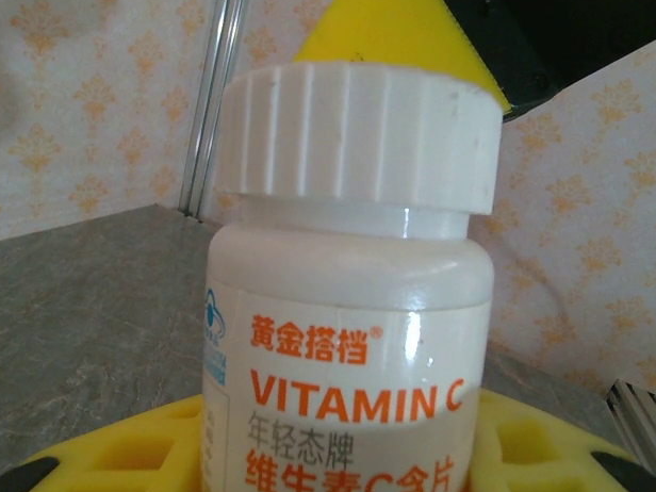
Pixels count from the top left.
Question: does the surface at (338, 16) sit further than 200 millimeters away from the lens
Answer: No.

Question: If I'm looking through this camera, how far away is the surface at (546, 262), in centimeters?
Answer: ~58.4 centimeters.

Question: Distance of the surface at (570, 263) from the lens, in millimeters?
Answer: ~574 millimeters.

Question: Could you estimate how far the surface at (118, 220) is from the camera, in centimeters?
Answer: ~58.4 centimeters.

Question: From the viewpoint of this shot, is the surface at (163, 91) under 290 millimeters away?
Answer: No.

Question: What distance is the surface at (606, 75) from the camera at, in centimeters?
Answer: ~50.1 centimeters.

